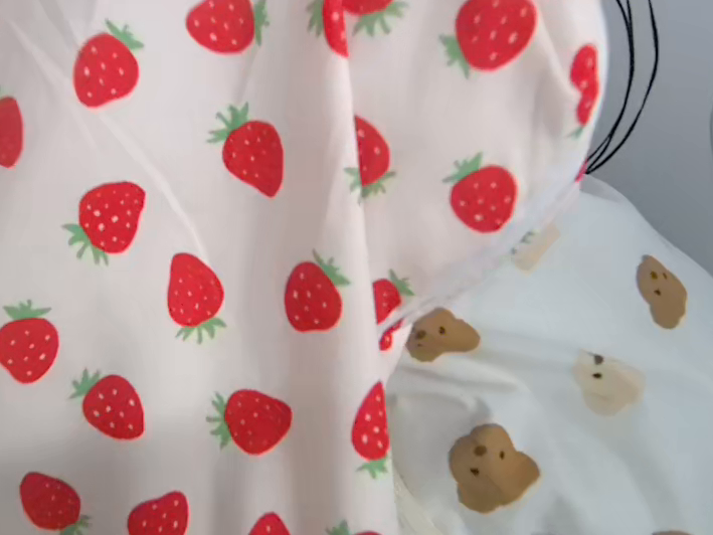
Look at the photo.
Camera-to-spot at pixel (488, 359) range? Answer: 35.1cm
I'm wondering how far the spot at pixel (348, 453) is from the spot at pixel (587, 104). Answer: 9.0cm
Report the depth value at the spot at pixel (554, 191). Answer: 16.8cm
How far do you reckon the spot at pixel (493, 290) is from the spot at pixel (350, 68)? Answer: 21.5cm
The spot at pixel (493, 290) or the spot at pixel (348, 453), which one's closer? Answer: The spot at pixel (348, 453)
